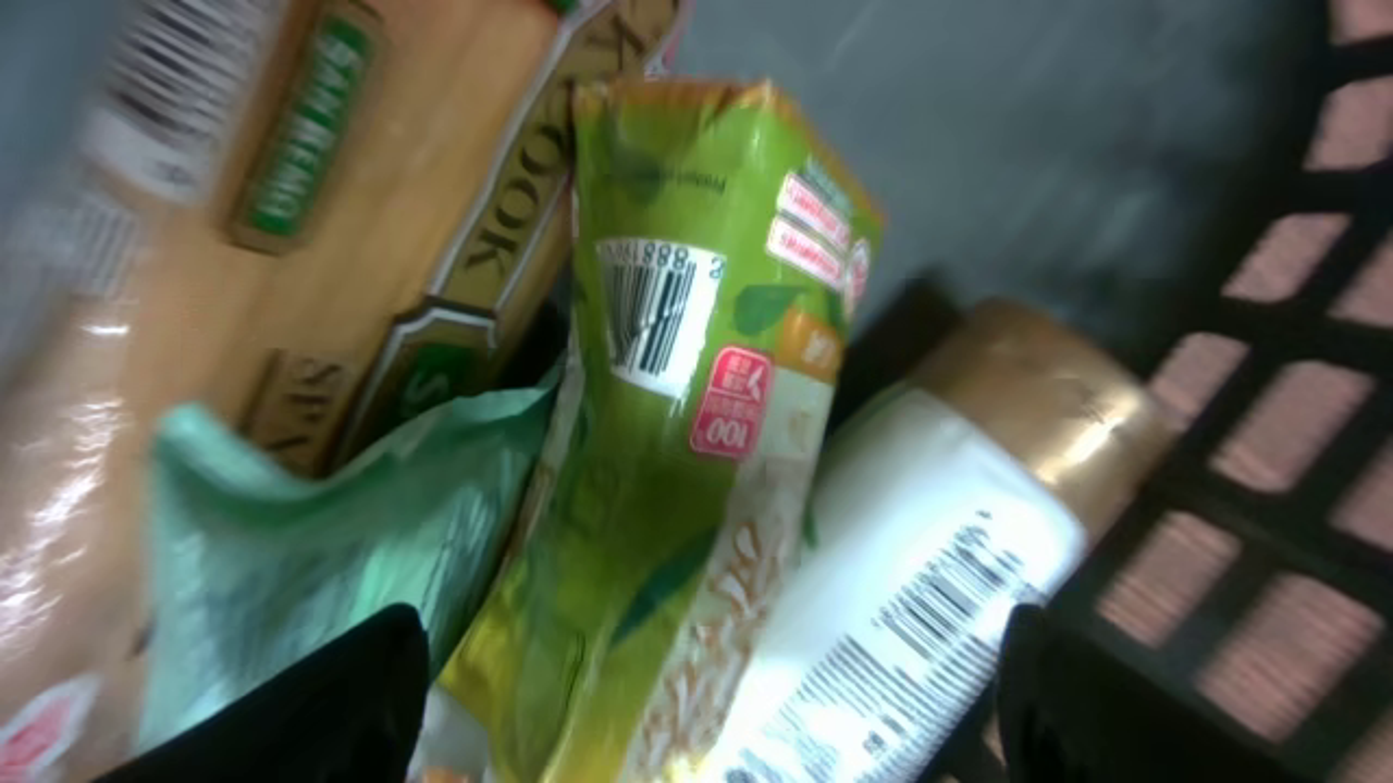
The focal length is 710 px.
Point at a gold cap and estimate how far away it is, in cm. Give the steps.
Pixel: (1024, 377)
Endpoints: (961, 326), (1139, 482)
Span in pixels = sqrt((1139 - 961)^2 + (482 - 326)^2) = 237 px
True span: about 4.6 cm
Distance from the camera = focal length * true span / span in pixels = 710 * 4.6 / 237 = 13.8 cm
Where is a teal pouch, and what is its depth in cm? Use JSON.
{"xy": [292, 553], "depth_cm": 9.8}
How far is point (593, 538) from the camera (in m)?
0.102
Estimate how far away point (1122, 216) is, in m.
0.166
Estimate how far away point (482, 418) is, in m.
0.115
